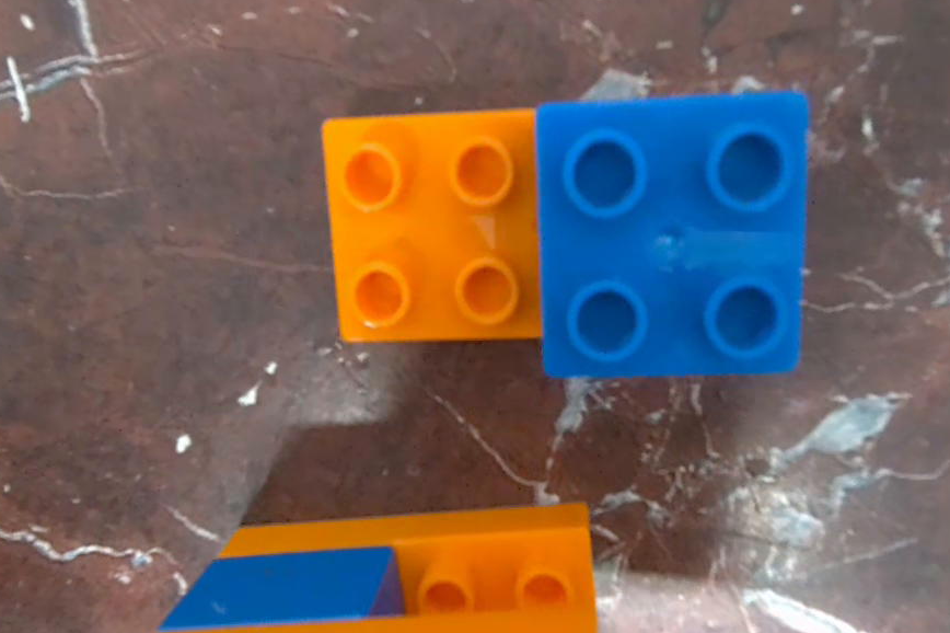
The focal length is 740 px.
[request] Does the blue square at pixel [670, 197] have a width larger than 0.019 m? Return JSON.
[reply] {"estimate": true}
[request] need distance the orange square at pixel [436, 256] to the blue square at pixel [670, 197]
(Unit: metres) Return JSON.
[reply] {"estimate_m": 0.038}
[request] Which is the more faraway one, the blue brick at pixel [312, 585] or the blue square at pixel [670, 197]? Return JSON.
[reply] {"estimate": "blue brick"}
